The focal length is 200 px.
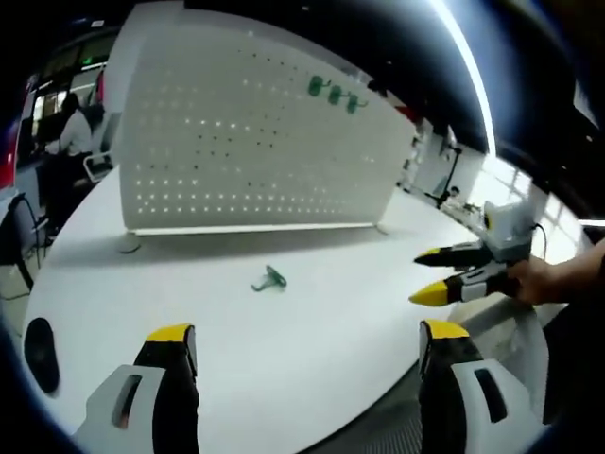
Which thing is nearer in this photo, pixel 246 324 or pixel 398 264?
pixel 246 324

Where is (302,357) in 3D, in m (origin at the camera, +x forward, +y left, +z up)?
(0.200, 0.005, -0.146)

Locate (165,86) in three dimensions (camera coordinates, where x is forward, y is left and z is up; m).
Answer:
(0.183, 0.207, 0.215)

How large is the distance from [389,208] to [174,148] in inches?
37.61

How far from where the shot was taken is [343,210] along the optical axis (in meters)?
0.533

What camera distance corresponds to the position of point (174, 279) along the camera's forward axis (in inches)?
9.33

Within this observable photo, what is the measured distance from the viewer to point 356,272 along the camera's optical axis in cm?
38.7

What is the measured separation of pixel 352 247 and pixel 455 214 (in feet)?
10.723

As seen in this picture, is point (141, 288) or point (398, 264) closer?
point (141, 288)

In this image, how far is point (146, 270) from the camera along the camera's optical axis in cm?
22.6

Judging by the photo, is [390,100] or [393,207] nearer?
[393,207]

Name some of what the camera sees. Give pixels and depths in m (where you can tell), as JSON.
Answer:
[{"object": "seated person", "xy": [65, 132]}, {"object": "small green hook", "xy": [269, 279], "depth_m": 0.303}, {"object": "upright white pegboard", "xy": [254, 132], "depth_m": 0.307}, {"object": "white table", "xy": [283, 359], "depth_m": 0.192}]

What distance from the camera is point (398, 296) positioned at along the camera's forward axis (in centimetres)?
35.1

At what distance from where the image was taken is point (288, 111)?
1.027 ft

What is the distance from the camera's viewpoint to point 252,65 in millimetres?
233

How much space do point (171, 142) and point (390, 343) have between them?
452 millimetres

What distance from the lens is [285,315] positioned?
0.252 metres

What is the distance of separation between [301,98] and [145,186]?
31.3 centimetres
